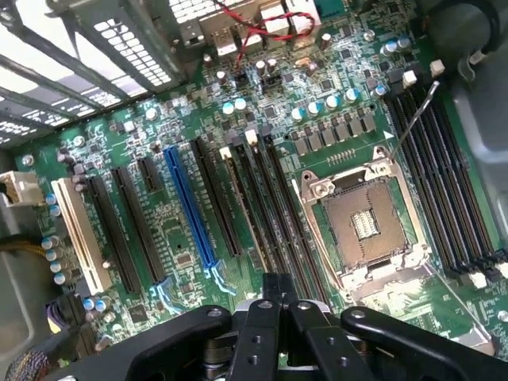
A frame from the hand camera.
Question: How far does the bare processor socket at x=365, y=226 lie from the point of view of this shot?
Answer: 22.9 centimetres.

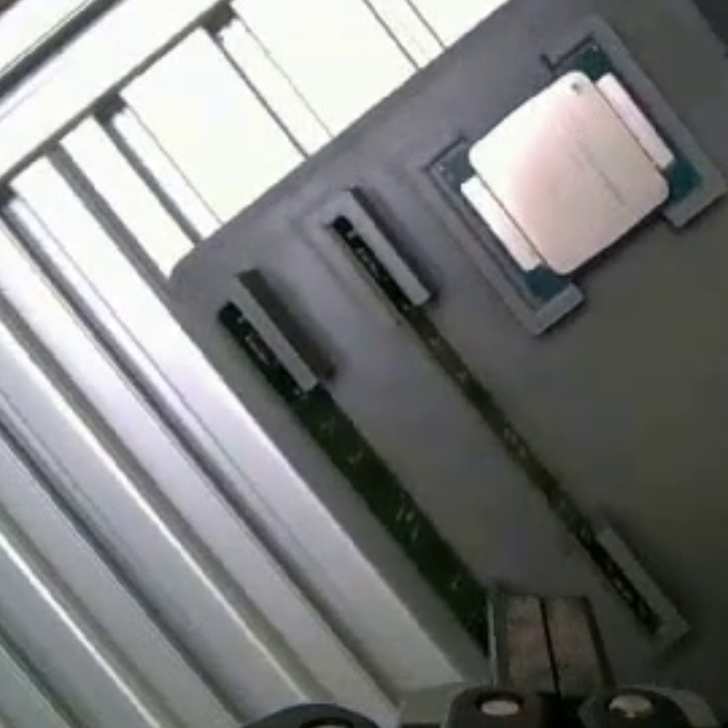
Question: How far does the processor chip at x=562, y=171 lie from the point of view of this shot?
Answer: 27.2 centimetres.

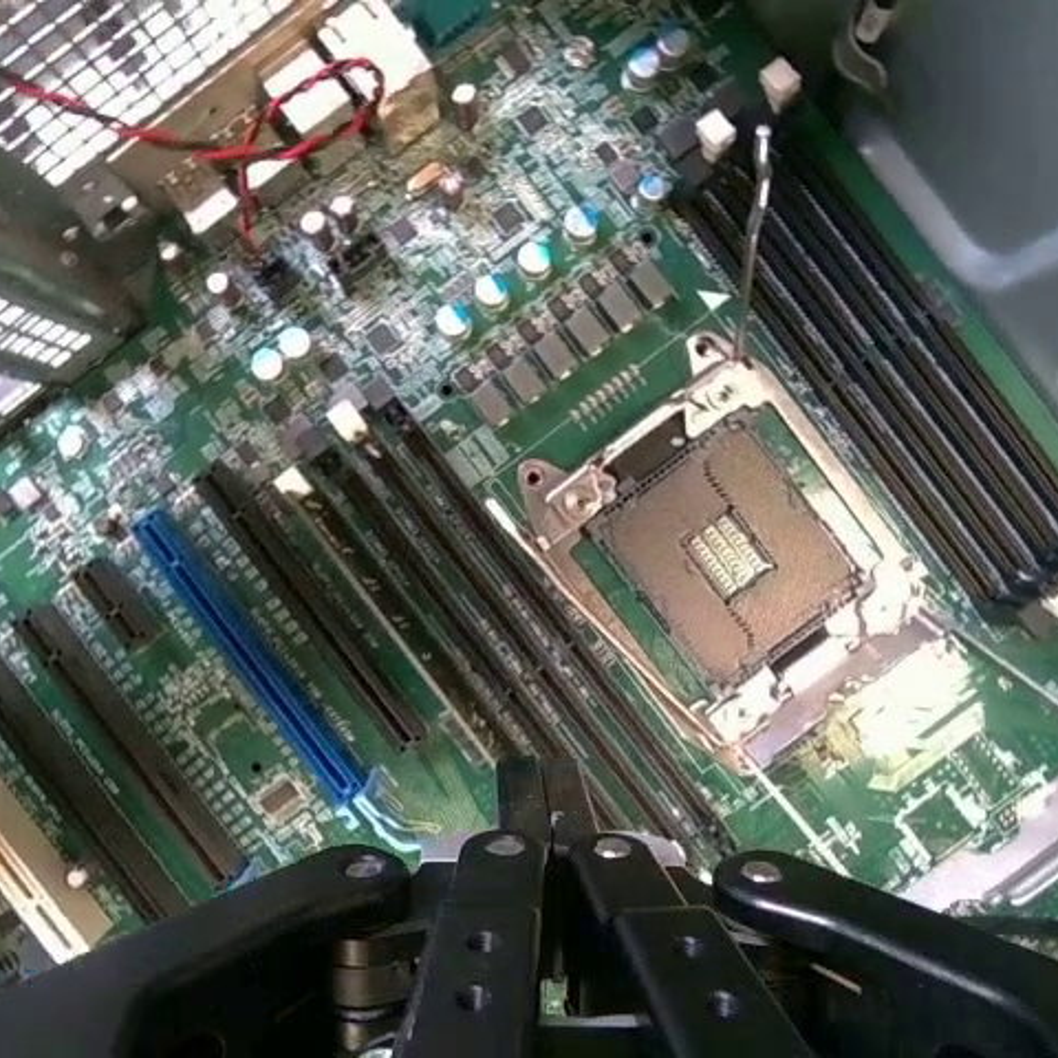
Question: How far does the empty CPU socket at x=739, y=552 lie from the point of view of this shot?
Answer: 22.9 centimetres.

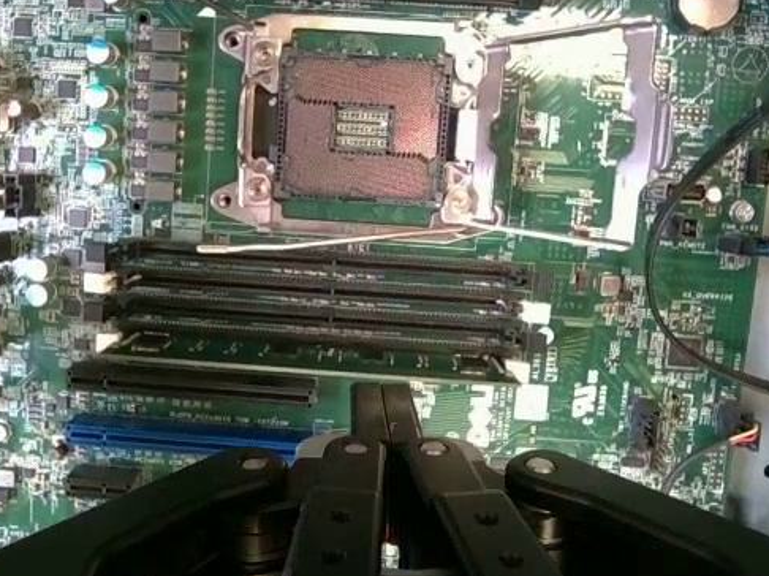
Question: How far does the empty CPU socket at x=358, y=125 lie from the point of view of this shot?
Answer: 21.6 centimetres.

